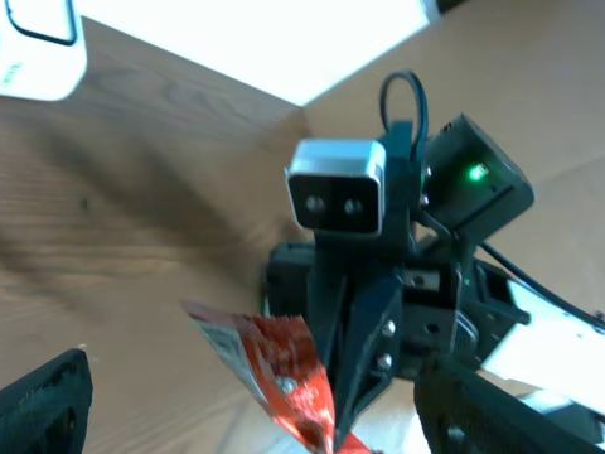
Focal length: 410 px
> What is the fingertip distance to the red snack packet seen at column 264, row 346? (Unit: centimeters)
Approximately 1.4 cm
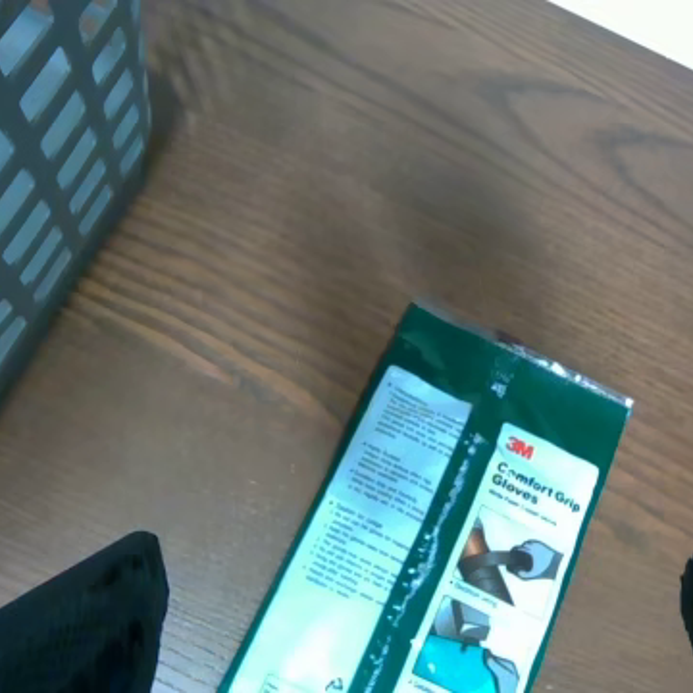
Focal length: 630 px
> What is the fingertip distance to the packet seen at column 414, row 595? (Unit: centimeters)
Approximately 22.6 cm
